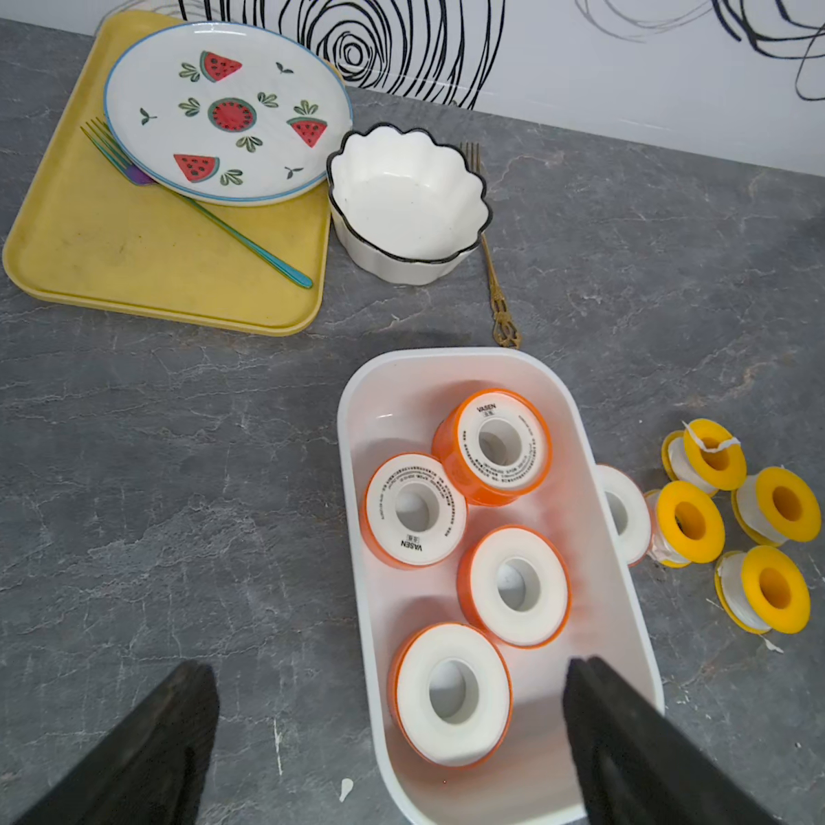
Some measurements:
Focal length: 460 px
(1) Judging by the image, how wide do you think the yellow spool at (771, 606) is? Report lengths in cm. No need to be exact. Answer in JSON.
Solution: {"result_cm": 6}
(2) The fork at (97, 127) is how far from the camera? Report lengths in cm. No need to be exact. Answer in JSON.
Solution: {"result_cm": 38}
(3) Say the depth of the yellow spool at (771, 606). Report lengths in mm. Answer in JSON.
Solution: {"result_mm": 350}
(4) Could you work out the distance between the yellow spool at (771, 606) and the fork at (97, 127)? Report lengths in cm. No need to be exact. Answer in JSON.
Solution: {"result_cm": 64}
